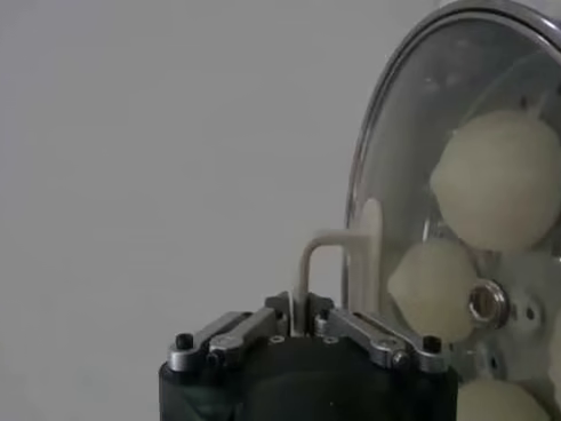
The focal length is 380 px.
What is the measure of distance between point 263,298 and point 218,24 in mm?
420

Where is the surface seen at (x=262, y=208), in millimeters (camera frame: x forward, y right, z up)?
(569, -28, 3)

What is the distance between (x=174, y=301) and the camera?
554 mm

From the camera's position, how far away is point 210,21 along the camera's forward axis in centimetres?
57.0

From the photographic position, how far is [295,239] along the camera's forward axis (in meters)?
0.573

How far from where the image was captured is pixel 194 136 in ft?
1.843

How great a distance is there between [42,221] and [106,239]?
0.097 meters

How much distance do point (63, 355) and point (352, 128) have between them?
1.809 ft

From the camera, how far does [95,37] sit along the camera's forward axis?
55.2cm

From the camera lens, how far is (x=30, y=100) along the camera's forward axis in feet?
1.784

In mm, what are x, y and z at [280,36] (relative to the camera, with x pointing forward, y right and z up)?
(581, 0, 269)

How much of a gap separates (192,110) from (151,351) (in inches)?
14.29

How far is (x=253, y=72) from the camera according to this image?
575 millimetres

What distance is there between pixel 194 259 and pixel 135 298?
10.5cm

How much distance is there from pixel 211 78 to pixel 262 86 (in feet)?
0.252

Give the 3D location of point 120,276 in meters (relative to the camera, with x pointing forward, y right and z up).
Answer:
(0.552, -0.237, -0.097)

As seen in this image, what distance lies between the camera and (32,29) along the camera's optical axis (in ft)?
1.784

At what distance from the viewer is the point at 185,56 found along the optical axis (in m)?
0.563
